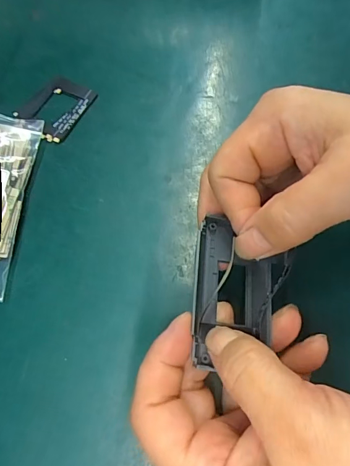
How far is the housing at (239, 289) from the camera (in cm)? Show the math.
Edges: (217, 216), (212, 371)
True span ~ 7.7 cm
Apparent span = sqrt((217 - 212)**2 + (371 - 216)**2) = 155 px
Focal length ~ 370 px
Depth = focal length * true span / apparent span = 370 * 7.7 / 155 = 18.4 cm
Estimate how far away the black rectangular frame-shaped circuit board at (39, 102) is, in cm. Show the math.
Edges: (85, 87), (43, 139)
True span ~ 5.2 cm
Apparent span = sqrt((85 - 43)**2 + (139 - 87)**2) = 67 px
Depth = focal length * true span / apparent span = 370 * 5.2 / 67 = 28.7 cm
